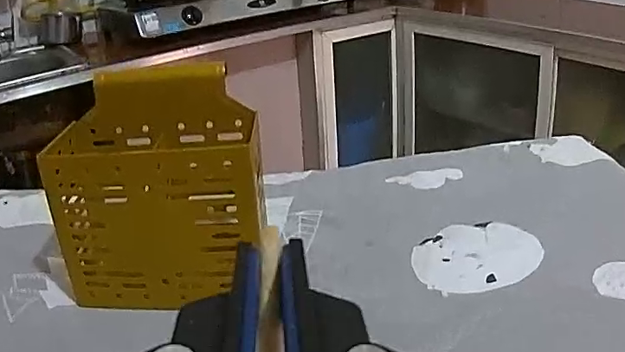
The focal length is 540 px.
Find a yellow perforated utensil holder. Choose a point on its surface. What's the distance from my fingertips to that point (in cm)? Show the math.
Where the fingertips would meet: at (270, 263), depth ≈ 12.9 cm
Yellow perforated utensil holder: at (151, 182), depth ≈ 34.6 cm
Ahead = object depth - fingertip depth = 34.6 - 12.9 = 21.7 cm
Right of the fingertips ≈ -7.7 cm
Down from the fingertips ≈ 0.8 cm
Straight-line distance = sqrt(ahead^2 + right^2 + down^2) = sqrt(21.7^2 + (-7.7)^2 + 0.8^2) = 23.0 cm
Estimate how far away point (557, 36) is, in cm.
115.6
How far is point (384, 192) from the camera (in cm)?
50.5
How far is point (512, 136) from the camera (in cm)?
137.9
